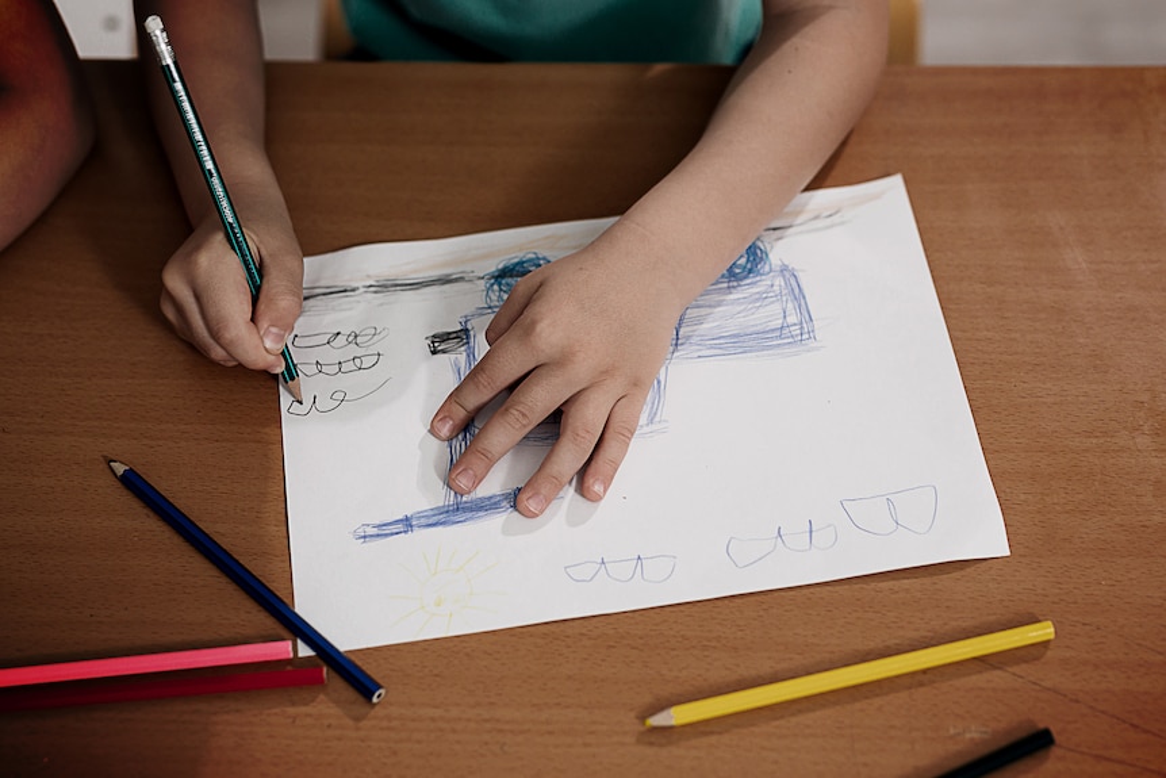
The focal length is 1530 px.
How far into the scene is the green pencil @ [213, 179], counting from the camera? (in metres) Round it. around 0.65 m
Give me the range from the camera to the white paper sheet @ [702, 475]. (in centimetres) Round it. around 66 cm
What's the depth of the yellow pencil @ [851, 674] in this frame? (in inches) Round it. around 24 in
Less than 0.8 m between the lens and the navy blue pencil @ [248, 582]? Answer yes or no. yes
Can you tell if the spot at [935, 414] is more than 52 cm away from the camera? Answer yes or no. yes
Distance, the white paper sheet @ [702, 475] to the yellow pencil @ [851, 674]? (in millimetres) around 108 mm
